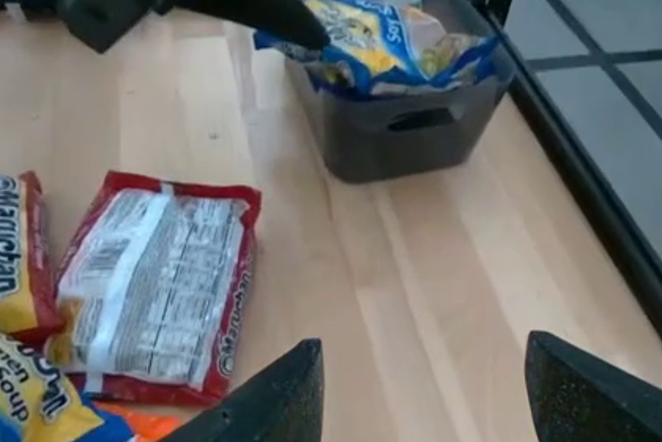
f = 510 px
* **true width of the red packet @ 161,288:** 11cm
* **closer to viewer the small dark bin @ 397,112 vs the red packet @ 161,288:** the red packet
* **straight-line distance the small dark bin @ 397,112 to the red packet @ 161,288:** 18cm
